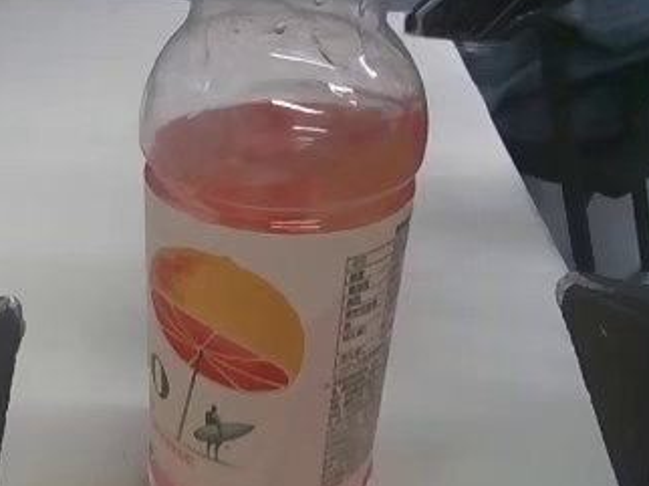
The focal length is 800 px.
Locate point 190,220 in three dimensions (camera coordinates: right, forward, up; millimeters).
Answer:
(-27, 158, 4)

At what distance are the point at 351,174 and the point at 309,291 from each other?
26mm

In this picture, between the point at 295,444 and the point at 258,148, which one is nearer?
the point at 258,148

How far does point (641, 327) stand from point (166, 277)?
10.7cm

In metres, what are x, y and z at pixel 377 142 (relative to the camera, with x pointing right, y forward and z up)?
(0.010, 0.161, 0.020)

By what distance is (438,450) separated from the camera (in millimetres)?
256

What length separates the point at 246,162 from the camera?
0.505ft

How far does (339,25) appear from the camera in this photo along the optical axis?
0.159 metres

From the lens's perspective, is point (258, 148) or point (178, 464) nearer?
point (258, 148)

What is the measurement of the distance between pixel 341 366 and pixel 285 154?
52mm

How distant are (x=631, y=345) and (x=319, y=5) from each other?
96 mm

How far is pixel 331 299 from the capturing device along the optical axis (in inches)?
6.64

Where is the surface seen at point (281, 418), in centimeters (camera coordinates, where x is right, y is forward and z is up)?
(-1.0, 17.8, -3.9)

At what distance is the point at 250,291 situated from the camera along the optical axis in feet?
0.536

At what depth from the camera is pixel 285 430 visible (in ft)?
0.590

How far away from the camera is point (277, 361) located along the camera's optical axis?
171 mm

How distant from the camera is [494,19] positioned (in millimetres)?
209

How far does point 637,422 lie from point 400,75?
0.096 meters

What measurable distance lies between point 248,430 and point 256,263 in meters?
0.042

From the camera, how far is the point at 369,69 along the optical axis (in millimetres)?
161
